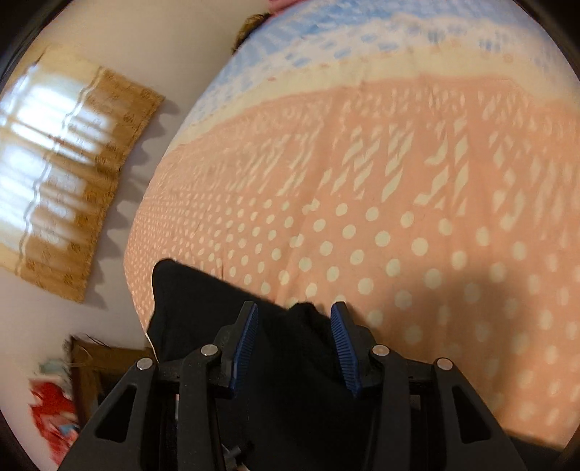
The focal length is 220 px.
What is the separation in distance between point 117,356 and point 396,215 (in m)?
2.019

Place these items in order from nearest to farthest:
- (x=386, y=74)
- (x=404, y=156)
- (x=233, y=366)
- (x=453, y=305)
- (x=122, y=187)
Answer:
1. (x=233, y=366)
2. (x=453, y=305)
3. (x=404, y=156)
4. (x=386, y=74)
5. (x=122, y=187)

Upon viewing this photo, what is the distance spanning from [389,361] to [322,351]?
0.060m

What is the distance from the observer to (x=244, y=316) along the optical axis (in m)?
0.103

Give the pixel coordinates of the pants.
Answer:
(203,308)

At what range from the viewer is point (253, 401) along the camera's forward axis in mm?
129

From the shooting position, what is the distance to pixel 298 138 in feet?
0.717

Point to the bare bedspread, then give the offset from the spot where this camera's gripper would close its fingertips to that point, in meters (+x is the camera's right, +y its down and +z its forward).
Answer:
(399, 203), offset (0.068, -0.066, 0.001)

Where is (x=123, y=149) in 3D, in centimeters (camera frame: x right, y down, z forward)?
(-106.7, -63.0, 99.5)

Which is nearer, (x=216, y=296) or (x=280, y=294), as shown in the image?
(x=280, y=294)

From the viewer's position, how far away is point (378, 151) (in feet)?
0.496

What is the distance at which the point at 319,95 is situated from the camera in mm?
222

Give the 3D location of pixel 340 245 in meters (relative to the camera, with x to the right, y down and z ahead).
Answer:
(0.032, -0.003, 0.149)

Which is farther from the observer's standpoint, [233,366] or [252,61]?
[252,61]

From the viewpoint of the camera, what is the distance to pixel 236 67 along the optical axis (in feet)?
1.724

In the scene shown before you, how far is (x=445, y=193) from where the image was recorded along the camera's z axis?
0.111 m

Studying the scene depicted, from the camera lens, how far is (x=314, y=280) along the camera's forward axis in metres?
0.153

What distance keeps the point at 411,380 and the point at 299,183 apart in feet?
0.579

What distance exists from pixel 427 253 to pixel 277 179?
16.0 centimetres
